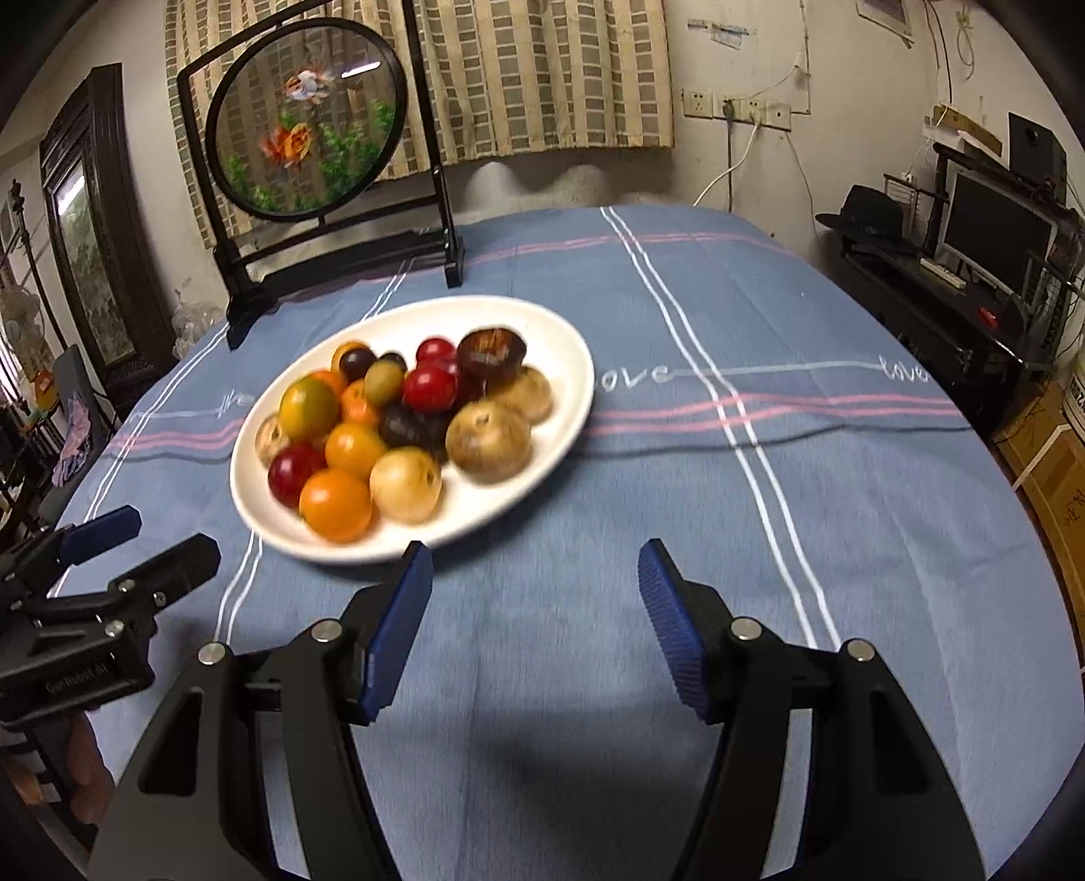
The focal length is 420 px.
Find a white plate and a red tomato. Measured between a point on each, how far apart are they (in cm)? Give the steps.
White plate: pixel (559, 353), depth ≈ 28.0 cm
Red tomato: pixel (427, 387), depth ≈ 22.4 cm
Difference across the image ≈ 8.2 cm
Depth difference = 28.0 - 22.4 = 5.6 cm
Total distance = √(difference across the image² + depth difference²) = √(8.2² + 5.6²) = 9.9 cm
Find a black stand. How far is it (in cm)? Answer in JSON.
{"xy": [250, 298], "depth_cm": 49.5}
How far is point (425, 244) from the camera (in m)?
0.490
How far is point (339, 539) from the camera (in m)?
0.192
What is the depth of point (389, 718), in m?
0.141
